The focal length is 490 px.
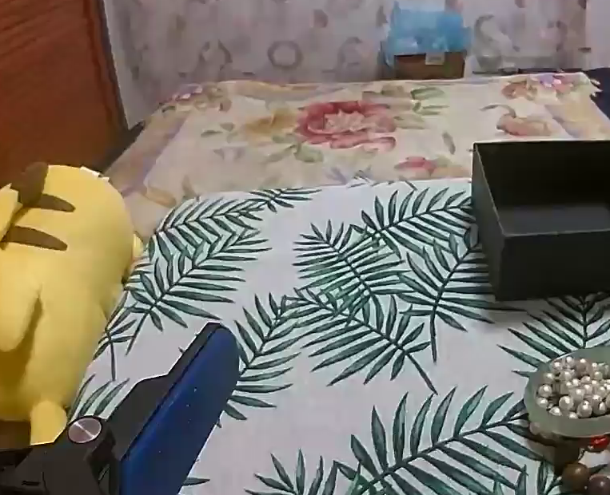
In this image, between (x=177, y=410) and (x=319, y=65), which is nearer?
(x=177, y=410)

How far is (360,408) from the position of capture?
0.872 feet

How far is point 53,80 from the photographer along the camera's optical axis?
1.004 m

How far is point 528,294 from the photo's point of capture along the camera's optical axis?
0.298 meters

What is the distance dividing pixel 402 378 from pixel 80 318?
46.0 cm

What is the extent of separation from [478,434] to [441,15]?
6.796 feet

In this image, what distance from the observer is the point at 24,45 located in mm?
870

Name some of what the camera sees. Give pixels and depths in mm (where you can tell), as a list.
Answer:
- open black box [569,215]: 363 mm
- floral cover [356,121]: 1252 mm
- yellow plush toy [13,306]
- leaf-print tablecloth [356,362]: 292 mm
- pearl strand [586,390]

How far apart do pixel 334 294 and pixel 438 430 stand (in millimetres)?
128

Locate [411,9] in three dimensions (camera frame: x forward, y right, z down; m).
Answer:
(1.948, 0.431, -1.043)

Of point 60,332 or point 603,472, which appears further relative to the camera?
point 60,332

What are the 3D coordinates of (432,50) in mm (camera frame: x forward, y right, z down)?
(1893, 514, -826)

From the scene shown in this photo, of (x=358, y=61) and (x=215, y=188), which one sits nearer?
(x=215, y=188)

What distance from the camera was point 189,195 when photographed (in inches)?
39.28

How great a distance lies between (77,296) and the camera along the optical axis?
0.590 meters

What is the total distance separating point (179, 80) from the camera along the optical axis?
2.213 meters

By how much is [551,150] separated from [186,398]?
363 mm

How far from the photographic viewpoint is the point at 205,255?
40.1 cm
